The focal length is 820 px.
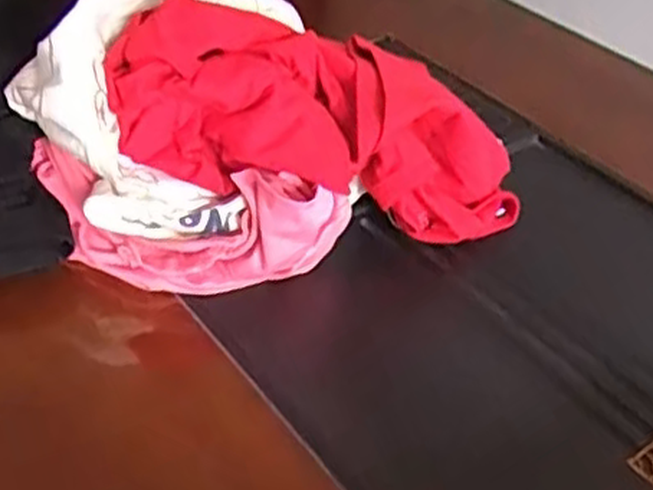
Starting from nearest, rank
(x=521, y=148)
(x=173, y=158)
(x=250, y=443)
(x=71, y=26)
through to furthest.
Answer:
(x=250, y=443), (x=71, y=26), (x=173, y=158), (x=521, y=148)

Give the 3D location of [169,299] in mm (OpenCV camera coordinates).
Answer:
(-100, 35, 522)

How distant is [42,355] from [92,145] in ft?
0.551

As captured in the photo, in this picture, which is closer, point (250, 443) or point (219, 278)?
point (250, 443)

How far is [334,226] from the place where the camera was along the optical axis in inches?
20.91

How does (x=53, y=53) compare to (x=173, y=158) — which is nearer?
(x=53, y=53)

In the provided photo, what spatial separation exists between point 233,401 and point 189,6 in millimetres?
238

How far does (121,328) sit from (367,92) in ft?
0.749

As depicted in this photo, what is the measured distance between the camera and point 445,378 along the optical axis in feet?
1.798

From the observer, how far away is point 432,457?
53.7 cm

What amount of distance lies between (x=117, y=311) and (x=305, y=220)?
14.7 centimetres

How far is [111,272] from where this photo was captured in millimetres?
520

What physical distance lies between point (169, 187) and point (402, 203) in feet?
0.510

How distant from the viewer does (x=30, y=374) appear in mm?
571

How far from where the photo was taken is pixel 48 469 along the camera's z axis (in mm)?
434

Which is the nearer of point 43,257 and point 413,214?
point 43,257

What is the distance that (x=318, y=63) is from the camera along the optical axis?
530 millimetres

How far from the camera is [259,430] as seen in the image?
43.5 cm

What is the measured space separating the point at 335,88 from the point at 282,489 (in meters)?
0.257

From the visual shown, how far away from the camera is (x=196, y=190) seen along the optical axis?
51.8 cm

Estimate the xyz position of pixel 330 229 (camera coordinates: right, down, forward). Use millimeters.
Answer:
(2, -10, 527)

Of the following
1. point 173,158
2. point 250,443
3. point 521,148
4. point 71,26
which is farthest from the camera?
point 521,148

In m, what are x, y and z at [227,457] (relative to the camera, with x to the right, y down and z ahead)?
(-0.052, 0.112, 0.432)
